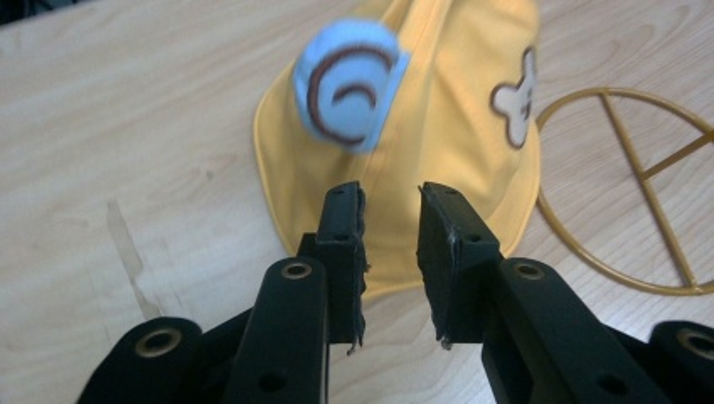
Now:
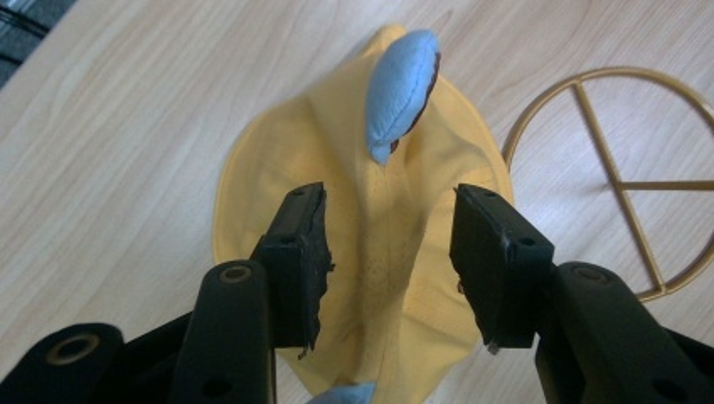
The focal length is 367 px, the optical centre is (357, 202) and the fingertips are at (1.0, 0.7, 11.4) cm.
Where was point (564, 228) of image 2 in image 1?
[585, 200]
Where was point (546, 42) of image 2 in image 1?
[580, 63]
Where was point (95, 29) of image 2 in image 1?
out of view
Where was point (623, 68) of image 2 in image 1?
[648, 94]
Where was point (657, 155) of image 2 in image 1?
[679, 166]
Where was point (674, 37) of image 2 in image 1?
[696, 83]
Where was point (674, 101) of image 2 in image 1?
[692, 130]
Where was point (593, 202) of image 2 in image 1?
[615, 187]
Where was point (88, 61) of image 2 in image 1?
out of view
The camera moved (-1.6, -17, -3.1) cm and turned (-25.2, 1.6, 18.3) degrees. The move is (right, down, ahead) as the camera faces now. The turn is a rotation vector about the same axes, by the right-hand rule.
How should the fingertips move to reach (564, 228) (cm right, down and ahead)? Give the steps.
Match in image 1: (585, 200)
Lens distortion: small
Without the rotation = (585, 200) rotated by (25.2, -1.6, -18.3) degrees = (563, -54)
Parallax in y = -54 - 228 = -282 px
Pixels from centre = -54 - 202 = -256 px
Depth = (focal length * move down - pixels from centre * move ahead) / parallax = (367 * (-17) - (-256) * (-3.1)) / (-282) = (-6239 - 793.6) / (-282) = -7032.6 / (-282) = 24.9 cm
Right of the camera ≈ 14.2 cm
Down from the camera ≈ 1.8 cm
From the fingertips = (right, down, depth) - fingertips = (14.2, 1.8, 24.9) - (1.0, 0.7, 11.4) = (13.2, 1.1, 13.5) cm
If I closed now, would that point be between the fingertips? no
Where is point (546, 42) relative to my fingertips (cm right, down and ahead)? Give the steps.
Match in image 1: (580, 63)
Lens distortion: small
Without the rotation = (580, 63) rotated by (25.2, -1.6, -18.3) degrees = (545, -270)
Parallax in y = -270 - 42 = -312 px
Pixels from centre = -270 - 202 = -472 px
Depth = (focal length * move down - pixels from centre * move ahead) / parallax = (367 * (-17) - (-472) * (-3.1)) / (-312) = (-6239 - 1463.2) / (-312) = -7702.2 / (-312) = 24.7 cm
Right of the camera ≈ 12.9 cm
Down from the camera ≈ -10.9 cm
From the fingertips = (right, down, depth) - fingertips = (12.9, -10.9, 24.7) - (1.0, 0.7, 11.4) = (11.9, -11.6, 13.3) cm
If I closed now, would that point be between the fingertips? no
